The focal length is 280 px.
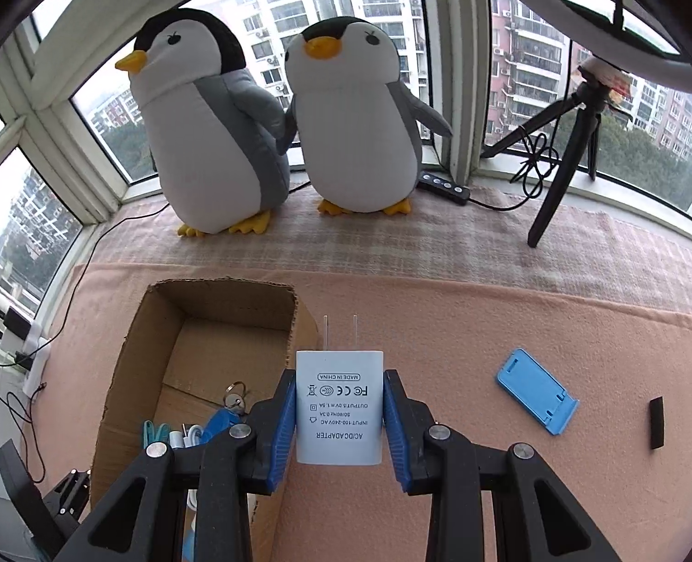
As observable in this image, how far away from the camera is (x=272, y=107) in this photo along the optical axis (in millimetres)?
245

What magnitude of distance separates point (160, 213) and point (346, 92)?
400 mm

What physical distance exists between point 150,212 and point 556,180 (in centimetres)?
61.8

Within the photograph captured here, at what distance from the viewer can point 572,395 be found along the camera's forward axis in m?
0.170

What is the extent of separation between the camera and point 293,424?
3.75 inches

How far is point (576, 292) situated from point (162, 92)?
0.464m

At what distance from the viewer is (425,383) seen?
205 mm

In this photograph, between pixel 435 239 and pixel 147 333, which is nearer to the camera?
pixel 147 333

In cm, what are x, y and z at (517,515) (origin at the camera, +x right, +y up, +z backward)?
(4.2, -5.4, -4.0)

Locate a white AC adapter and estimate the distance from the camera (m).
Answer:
(337, 411), 0.099 m

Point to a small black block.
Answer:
(656, 422)

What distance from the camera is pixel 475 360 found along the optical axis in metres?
0.207

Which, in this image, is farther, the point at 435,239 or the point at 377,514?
the point at 435,239

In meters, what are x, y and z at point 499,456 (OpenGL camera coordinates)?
(0.046, -0.051, -0.063)

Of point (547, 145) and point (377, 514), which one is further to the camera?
point (547, 145)

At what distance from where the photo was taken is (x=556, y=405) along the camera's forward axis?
0.549ft

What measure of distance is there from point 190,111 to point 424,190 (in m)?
0.281

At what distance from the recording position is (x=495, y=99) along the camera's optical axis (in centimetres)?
26.2

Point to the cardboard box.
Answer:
(154, 349)

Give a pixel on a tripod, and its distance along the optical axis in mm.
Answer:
[564, 159], 196 mm

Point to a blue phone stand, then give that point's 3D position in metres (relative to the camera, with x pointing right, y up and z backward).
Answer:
(538,396), at (0.155, -0.088, -0.175)

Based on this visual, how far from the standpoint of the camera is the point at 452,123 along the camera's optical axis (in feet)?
0.899
